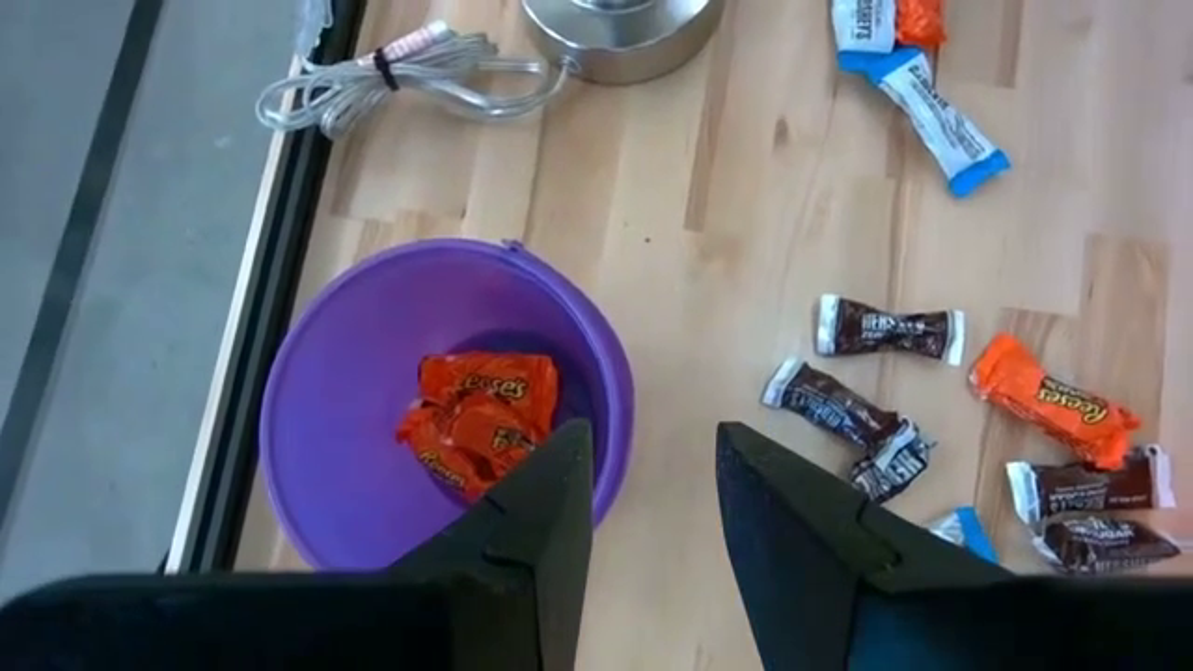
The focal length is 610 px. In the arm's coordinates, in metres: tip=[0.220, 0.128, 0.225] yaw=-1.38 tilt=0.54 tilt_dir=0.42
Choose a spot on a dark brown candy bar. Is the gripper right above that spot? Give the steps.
Dark brown candy bar: pixel (860, 328)
Going straight down, the gripper lands at: (678, 446)
Gap right in the image ~ 0.098 m
Gap up in the image ~ 0.061 m
Image right, in the arm's axes = (cos(yaw), sin(yaw)) = (cos(-1.38), sin(-1.38)) = (0.190, -0.982)
Image up, in the arm's axes = (-sin(yaw), cos(yaw)) = (0.982, 0.190)
Move = gap right * image right + gap up * image up = 0.098 * (0.190, -0.982) + 0.061 * (0.982, 0.190) = (0.079, -0.085) m
Goal = tip + move = (0.220, 0.128) + (0.079, -0.085) = (0.299, 0.043) m
Distance to move = sqrt(0.079**2 + (-0.085)**2) = 0.116 m
Lined up (within 0.02 m)? 0.116 >= 0.02, so no
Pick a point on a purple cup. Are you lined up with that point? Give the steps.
Purple cup: pixel (453, 295)
Going straight down, the gripper lands at: (678, 446)
Gap right in the image ~ -0.105 m
Gap up in the image ~ 0.073 m
Image right, in the arm's axes = (cos(yaw), sin(yaw)) = (cos(-1.38), sin(-1.38)) = (0.190, -0.982)
Image up, in the arm's axes = (-sin(yaw), cos(yaw)) = (0.982, 0.190)
Move = gap right * image right + gap up * image up = -0.105 * (0.190, -0.982) + 0.073 * (0.982, 0.190) = (0.052, 0.117) m
Goal = tip + move = (0.220, 0.128) + (0.052, 0.117) = (0.272, 0.245) m
Distance to move = sqrt(0.052**2 + 0.117**2) = 0.128 m
Lined up (within 0.02 m)? 0.128 >= 0.02, so no
